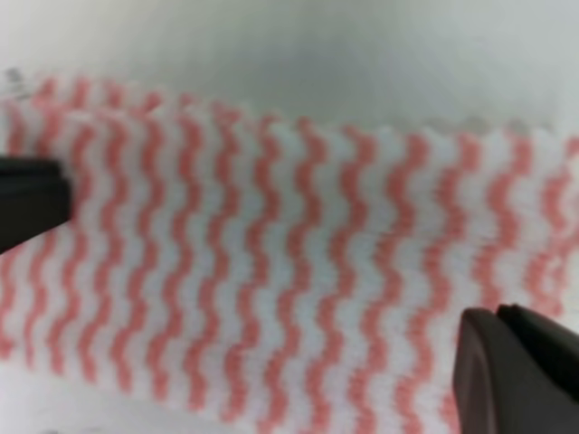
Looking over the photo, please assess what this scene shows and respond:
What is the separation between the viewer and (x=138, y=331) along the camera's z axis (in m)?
0.190

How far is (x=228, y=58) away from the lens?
0.618 ft

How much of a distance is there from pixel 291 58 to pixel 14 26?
0.360ft

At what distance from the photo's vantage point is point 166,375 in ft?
0.617

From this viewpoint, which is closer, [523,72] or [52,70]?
[523,72]

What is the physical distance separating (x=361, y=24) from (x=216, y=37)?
49 mm

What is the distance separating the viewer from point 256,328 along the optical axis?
0.180 m

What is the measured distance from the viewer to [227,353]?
183 mm

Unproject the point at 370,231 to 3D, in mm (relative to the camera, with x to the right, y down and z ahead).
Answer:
(29, -1, 172)

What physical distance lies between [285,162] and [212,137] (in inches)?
1.04

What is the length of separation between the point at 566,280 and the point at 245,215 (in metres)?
0.097

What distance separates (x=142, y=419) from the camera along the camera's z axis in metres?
0.201

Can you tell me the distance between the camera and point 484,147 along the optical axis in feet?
0.533

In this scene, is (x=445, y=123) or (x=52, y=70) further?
(x=52, y=70)

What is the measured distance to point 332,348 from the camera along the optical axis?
0.173m

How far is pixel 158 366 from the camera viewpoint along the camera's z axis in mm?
189

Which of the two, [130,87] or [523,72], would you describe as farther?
[130,87]

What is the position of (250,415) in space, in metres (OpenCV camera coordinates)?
(-0.009, 0.060, 0.181)

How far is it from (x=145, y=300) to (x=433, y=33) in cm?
12.8

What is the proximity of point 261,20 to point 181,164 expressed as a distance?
55 millimetres

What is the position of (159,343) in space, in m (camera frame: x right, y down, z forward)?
(-0.041, 0.037, 0.188)
